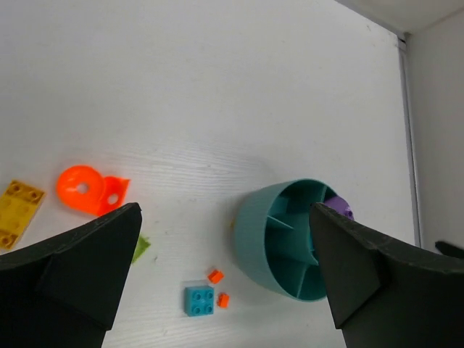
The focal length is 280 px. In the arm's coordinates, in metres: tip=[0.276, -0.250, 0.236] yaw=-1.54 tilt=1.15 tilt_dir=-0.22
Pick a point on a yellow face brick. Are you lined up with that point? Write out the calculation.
Yellow face brick: pixel (19, 202)
Where the gripper would land if lowered vertically: (140, 224)
Offset right in the image ≈ -0.119 m
Offset up in the image ≈ 0.019 m
Image right, in the arm's axes = (cos(yaw), sin(yaw)) = (cos(-1.54), sin(-1.54)) = (0.031, -1.000)
Image up, in the arm's axes = (-sin(yaw), cos(yaw)) = (1.000, 0.031)
Move = offset right · image right + offset up · image up = -0.119 · (0.031, -1.000) + 0.019 · (1.000, 0.031) = (0.015, 0.120) m
New position = tip + move = (0.276, -0.250) + (0.015, 0.120) = (0.291, -0.130) m
Distance to move = √(0.015² + 0.120²) = 0.121 m
Lined up (within 0.02 m)? 0.121 ≥ 0.02, so no
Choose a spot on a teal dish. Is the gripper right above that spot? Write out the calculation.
Teal dish: pixel (276, 254)
Where the gripper would land if lowered vertically: (140, 224)
Offset right in the image ≈ 0.163 m
Offset up in the image ≈ -0.039 m
Image right, in the arm's axes = (cos(yaw), sin(yaw)) = (cos(-1.54), sin(-1.54)) = (0.031, -1.000)
Image up, in the arm's axes = (-sin(yaw), cos(yaw)) = (1.000, 0.031)
Move = offset right · image right + offset up · image up = 0.163 · (0.031, -1.000) + (-0.039) · (1.000, 0.031) = (-0.034, -0.164) m
New position = tip + move = (0.276, -0.250) + (-0.034, -0.164) = (0.242, -0.414) m
Distance to move = √((-0.034)² + (-0.164)²) = 0.167 m
Lined up (within 0.02 m)? 0.167 ≥ 0.02, so no
